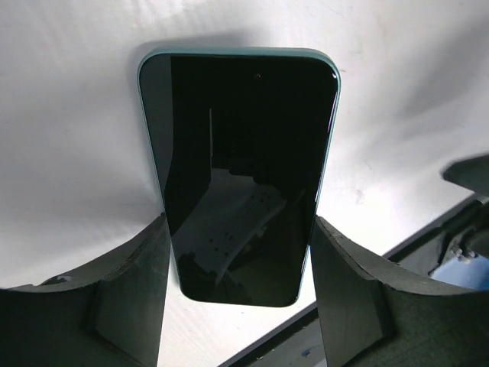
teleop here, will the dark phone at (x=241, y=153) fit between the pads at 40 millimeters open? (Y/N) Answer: N
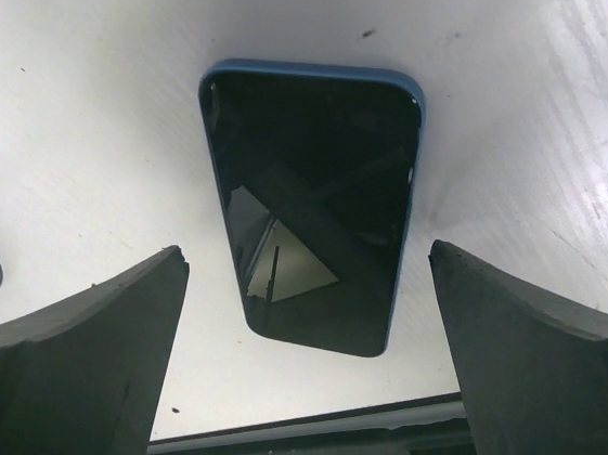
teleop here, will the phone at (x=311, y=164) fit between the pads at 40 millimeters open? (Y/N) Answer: N
